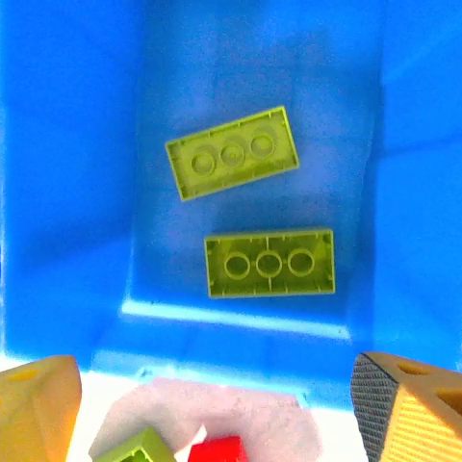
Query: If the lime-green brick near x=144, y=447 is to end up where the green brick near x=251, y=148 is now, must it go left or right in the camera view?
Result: Right.
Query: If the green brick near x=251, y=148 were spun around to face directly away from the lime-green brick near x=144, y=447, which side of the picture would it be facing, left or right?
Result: Right.
